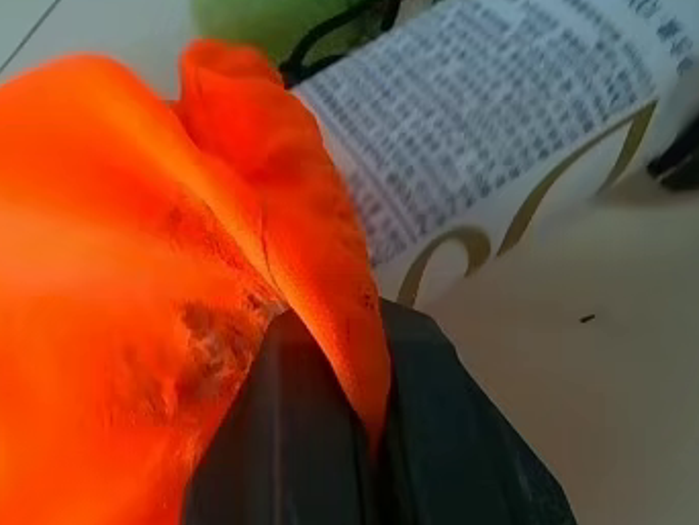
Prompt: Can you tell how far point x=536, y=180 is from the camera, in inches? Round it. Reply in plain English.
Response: Its depth is about 5 in.

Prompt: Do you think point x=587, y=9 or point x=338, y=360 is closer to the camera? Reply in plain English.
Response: Point x=338, y=360 is nearer.

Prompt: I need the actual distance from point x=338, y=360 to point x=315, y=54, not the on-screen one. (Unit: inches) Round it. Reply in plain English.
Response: Roughly 5 in in a straight line.

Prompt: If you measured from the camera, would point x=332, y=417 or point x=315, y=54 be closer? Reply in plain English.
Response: Point x=332, y=417 sits closer.

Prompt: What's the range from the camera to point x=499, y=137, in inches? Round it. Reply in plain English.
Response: I'd estimate 5 in.

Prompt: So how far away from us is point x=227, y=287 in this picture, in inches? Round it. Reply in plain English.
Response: About 4 in from the camera.

